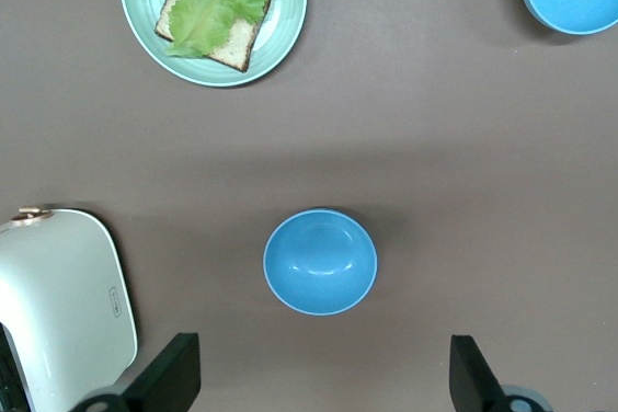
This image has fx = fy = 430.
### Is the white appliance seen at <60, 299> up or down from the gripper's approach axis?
Go down.

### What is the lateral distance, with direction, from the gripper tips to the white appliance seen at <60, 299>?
Looks like 28.9 cm left.

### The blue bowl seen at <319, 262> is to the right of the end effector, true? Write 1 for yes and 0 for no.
0

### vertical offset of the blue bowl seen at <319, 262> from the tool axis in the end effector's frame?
It's 7.4 cm down.

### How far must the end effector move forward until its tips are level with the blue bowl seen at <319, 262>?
Roughly 38.3 cm ahead of the tips.

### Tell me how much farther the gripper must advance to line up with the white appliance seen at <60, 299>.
25.8 cm.

